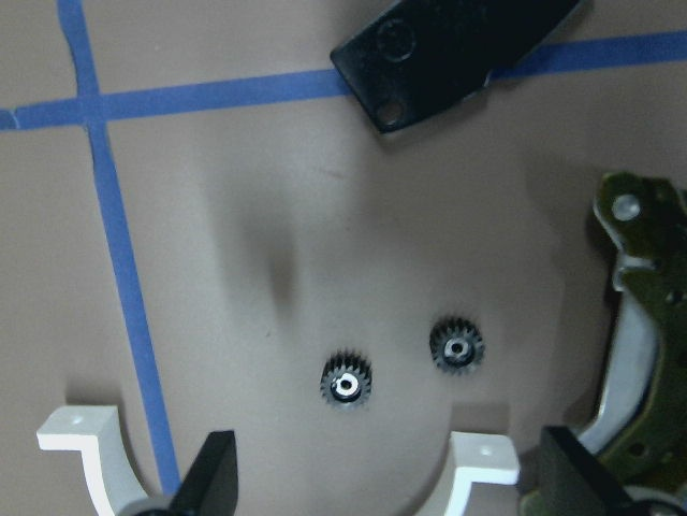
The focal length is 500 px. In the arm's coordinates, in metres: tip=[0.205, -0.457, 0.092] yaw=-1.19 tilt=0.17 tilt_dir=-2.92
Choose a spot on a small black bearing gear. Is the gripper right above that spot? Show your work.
Small black bearing gear: at (456, 344)
Spot straight below the gripper: (378, 358)
Error right in the image ≈ 0.032 m
Error up in the image ≈ 0.008 m
Image right, in the arm's axes = (cos(yaw), sin(yaw)) = (cos(-1.19), sin(-1.19)) = (0.372, -0.928)
Image up, in the arm's axes = (-sin(yaw), cos(yaw)) = (0.928, 0.372)
Move = error right * image right + error up * image up = 0.032 * (0.372, -0.928) + 0.008 * (0.928, 0.372) = (0.019, -0.027) m
Target = tip + move = (0.205, -0.457) + (0.019, -0.027) = (0.224, -0.484) m
Length of the move = sqrt(0.019^2 + (-0.027)^2) = 0.033 m
Lined up (within 0.02 m)? 0.033 >= 0.02, so no
